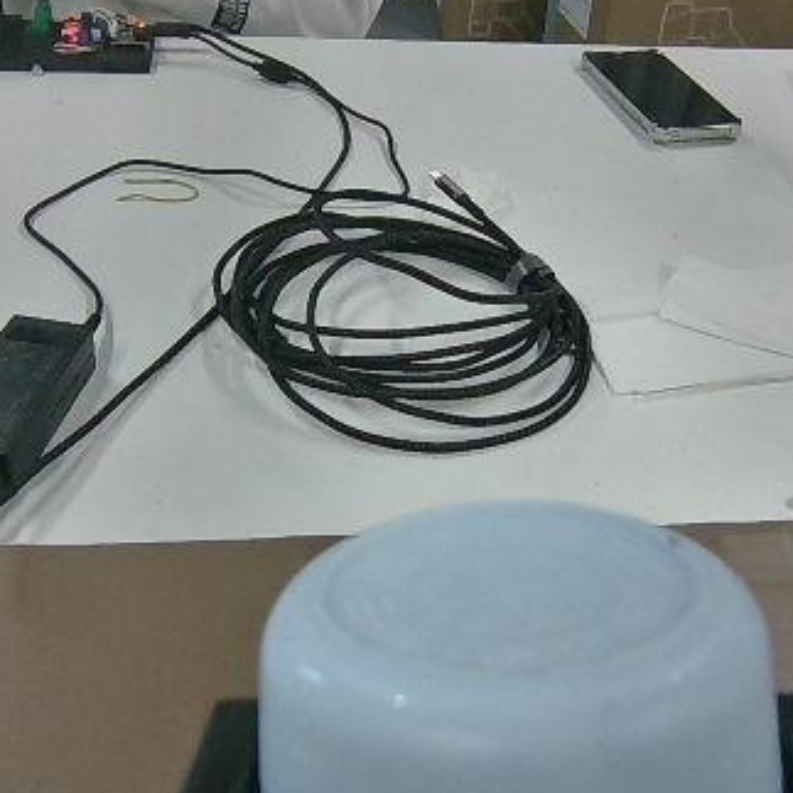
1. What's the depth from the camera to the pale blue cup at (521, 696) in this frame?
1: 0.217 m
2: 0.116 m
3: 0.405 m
2
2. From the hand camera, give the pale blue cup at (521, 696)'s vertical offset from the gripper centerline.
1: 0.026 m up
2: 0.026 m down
1
